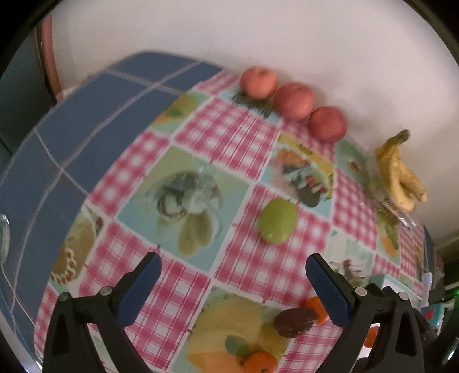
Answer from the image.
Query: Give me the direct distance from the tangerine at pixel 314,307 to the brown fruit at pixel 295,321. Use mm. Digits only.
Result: 32
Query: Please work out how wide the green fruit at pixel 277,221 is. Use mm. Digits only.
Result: 40
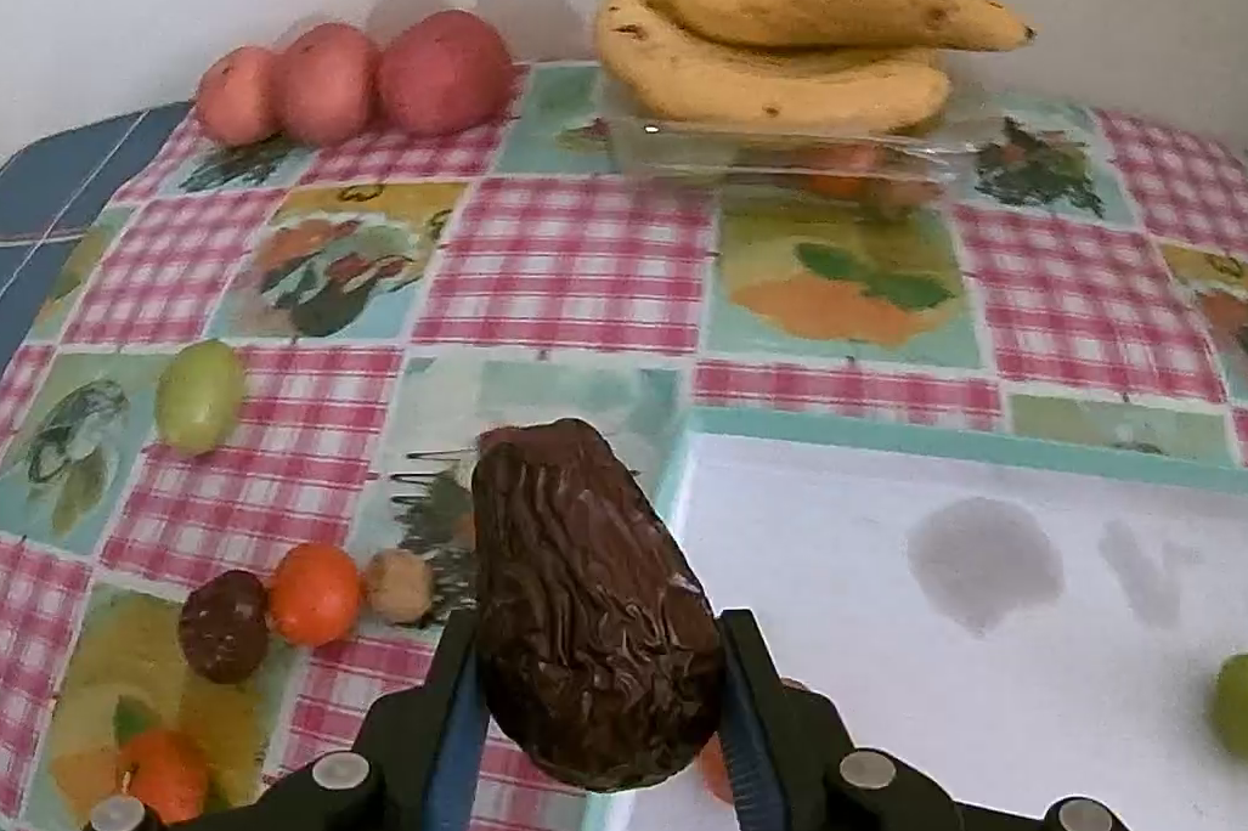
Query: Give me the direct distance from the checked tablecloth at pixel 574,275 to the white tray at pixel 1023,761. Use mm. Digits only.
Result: 258
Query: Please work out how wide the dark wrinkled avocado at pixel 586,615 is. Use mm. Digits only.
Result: 33
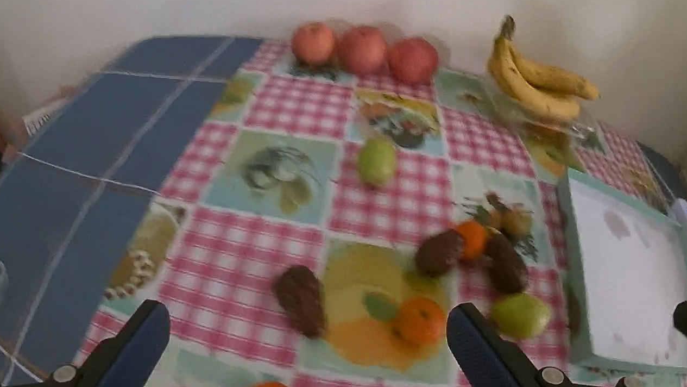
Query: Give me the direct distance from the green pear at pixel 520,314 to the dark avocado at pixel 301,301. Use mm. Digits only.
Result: 170
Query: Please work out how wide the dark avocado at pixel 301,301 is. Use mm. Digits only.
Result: 31
